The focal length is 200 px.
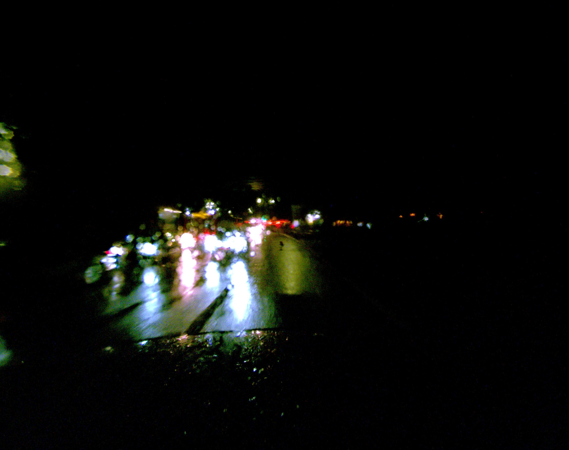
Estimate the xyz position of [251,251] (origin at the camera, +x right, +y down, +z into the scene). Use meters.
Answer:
(-2.26, 1.63, 13.36)

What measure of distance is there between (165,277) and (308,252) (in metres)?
7.55

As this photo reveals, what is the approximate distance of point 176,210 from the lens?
2154 cm

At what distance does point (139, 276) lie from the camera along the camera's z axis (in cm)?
736

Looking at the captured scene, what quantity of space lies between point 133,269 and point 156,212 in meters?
11.1

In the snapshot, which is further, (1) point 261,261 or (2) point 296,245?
(2) point 296,245

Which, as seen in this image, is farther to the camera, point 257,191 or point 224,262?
point 257,191

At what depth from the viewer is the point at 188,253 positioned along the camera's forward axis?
15.4 meters

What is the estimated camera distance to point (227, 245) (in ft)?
34.1

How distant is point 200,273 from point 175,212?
1636cm

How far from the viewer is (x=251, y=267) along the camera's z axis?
8.20 m

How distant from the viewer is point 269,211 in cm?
6729

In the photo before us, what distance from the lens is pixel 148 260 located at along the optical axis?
8.98 meters

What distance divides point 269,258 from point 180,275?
435cm

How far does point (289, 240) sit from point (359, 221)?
49.4 metres

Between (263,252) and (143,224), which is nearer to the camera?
(263,252)

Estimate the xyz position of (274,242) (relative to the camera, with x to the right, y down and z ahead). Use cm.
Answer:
(-107, 150, 1908)

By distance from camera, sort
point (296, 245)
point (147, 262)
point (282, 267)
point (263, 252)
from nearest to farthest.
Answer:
point (282, 267)
point (147, 262)
point (263, 252)
point (296, 245)

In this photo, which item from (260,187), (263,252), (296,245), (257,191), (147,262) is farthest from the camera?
(257,191)

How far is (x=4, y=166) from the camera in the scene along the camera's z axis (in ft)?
27.6

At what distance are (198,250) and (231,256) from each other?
6.24 meters

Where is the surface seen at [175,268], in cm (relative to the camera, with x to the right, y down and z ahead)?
(-476, 178, 866)

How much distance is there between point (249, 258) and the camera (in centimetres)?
1058
